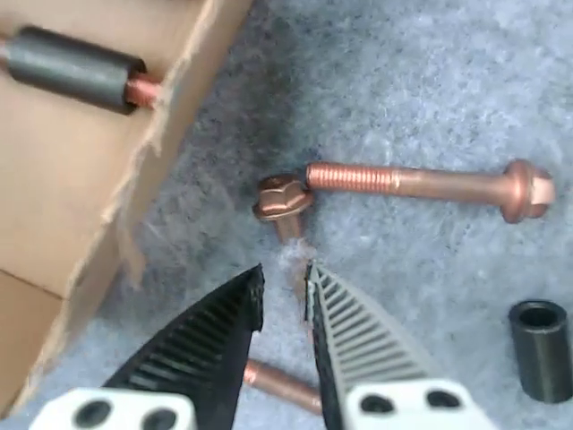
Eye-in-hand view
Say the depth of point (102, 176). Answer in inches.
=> 5.7
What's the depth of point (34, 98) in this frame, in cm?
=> 13.7
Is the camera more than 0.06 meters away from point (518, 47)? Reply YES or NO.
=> YES.
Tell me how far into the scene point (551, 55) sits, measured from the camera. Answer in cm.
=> 12.2
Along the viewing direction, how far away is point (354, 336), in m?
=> 0.100
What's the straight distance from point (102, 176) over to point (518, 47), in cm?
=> 14.2
